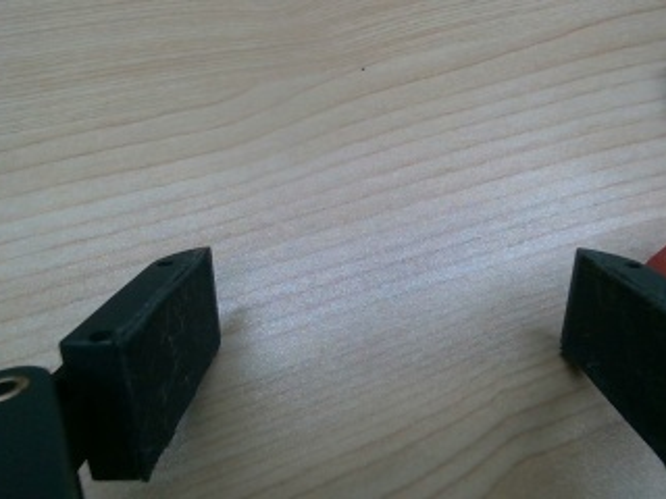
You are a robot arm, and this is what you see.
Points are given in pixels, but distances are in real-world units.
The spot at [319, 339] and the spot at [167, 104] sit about 88 mm from each other.
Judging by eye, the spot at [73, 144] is 133 mm from the camera.
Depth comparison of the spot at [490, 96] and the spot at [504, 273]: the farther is the spot at [490, 96].
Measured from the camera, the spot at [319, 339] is 103 mm away.
